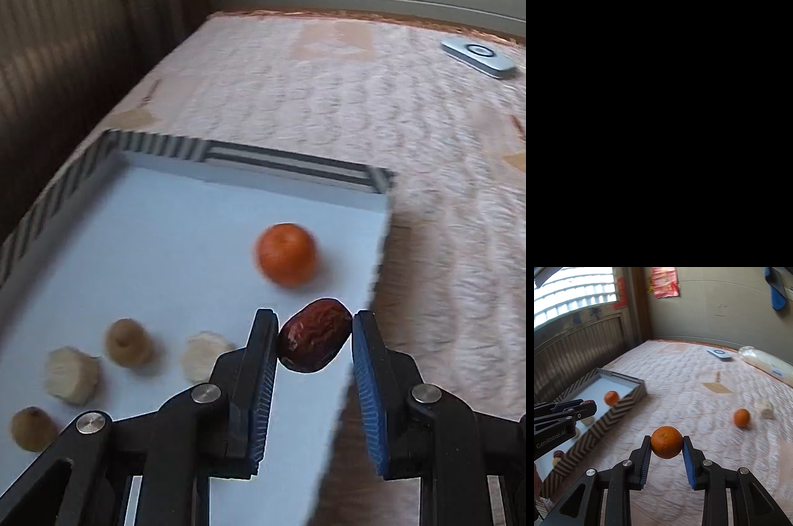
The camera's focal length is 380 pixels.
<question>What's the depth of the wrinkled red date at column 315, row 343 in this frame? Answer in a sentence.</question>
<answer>I'd estimate 11.1 centimeters.</answer>
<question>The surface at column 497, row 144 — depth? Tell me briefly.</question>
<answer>28.0 centimeters from the camera.</answer>
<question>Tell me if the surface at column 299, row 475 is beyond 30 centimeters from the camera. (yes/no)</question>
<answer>No</answer>
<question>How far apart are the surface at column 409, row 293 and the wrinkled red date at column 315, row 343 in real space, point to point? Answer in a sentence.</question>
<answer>It comes to 11.5 centimeters.</answer>
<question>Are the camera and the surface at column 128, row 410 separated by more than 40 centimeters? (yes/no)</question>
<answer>No</answer>
